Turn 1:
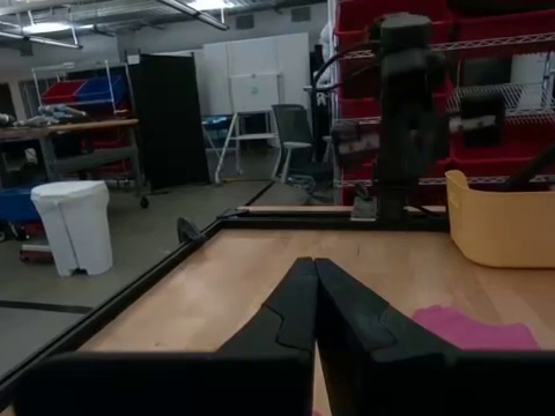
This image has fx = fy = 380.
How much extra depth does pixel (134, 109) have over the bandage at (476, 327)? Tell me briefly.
Close to 12.6 feet.
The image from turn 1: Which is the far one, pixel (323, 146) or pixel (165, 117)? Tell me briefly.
Pixel (165, 117).
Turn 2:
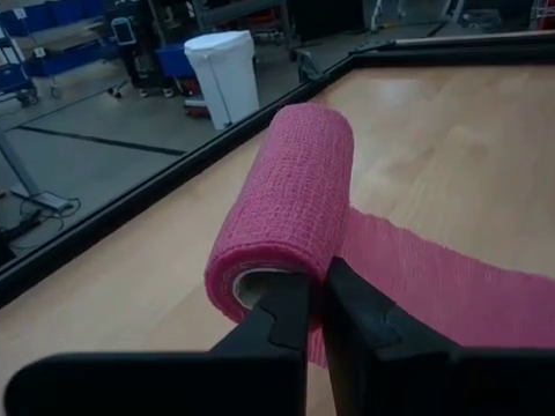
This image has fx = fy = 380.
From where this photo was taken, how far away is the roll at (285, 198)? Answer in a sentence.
That's 0.3 feet.
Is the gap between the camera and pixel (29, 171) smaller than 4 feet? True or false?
false
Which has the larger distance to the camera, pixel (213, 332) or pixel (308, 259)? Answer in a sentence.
Pixel (213, 332) is further.
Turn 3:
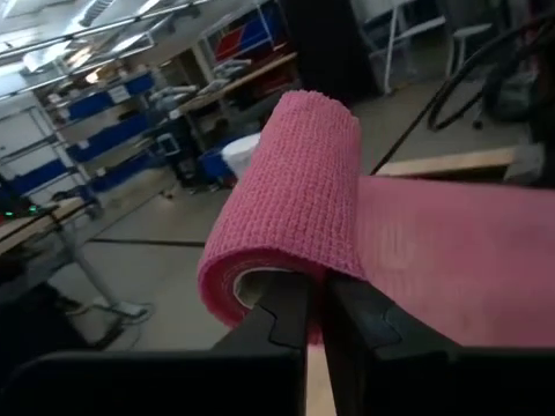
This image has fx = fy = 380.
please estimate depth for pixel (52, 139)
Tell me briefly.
Depth: 15.5 feet.
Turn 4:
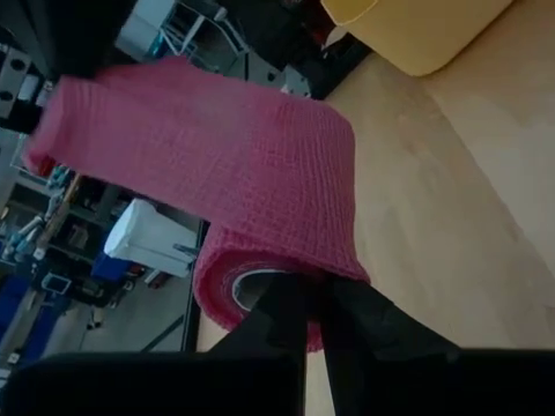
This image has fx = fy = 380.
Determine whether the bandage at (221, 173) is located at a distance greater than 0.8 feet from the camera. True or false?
false
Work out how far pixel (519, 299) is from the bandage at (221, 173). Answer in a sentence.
I get 0.8 feet.
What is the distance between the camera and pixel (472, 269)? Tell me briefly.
Estimated at 1.0 feet.
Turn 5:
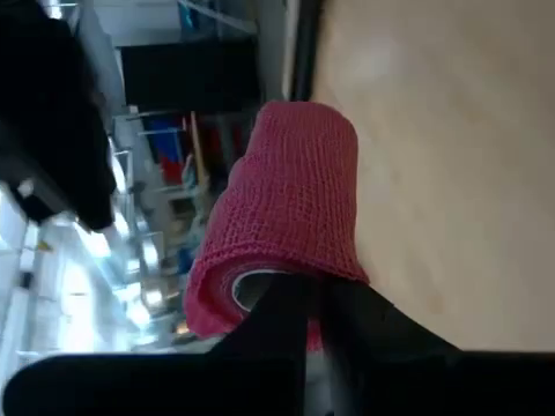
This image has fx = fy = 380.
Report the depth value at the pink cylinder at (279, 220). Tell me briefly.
Maybe 0.3 feet.
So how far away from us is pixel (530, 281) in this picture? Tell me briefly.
Approximately 0.9 feet.
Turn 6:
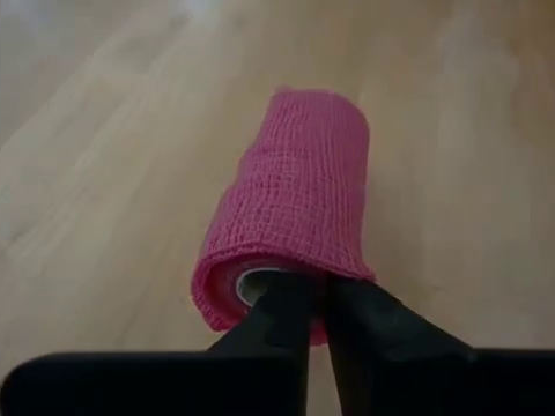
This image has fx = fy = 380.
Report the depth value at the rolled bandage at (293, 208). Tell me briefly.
Looks like 0.3 feet.
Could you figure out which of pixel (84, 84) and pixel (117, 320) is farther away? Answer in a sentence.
Pixel (84, 84) is the more distant one.
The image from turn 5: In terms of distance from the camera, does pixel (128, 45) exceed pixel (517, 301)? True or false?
true
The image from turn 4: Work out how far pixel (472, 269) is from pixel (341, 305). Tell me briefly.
Just about 0.8 feet.
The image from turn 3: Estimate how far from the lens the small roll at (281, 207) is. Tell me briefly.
Roughly 0.3 feet.
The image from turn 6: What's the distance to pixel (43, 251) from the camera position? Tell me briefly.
About 0.5 feet from the camera.
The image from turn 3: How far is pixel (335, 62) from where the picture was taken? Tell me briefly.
Roughly 14.4 feet from the viewpoint.
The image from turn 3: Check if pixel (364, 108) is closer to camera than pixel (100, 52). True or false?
true
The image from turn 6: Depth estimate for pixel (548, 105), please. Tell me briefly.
0.7 feet.
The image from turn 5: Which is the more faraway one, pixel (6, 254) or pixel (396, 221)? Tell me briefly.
pixel (6, 254)
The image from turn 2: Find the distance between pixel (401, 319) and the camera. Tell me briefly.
About 0.2 feet from the camera.
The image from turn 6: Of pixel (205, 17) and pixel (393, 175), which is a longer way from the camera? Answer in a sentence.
Pixel (205, 17) lies farther out.
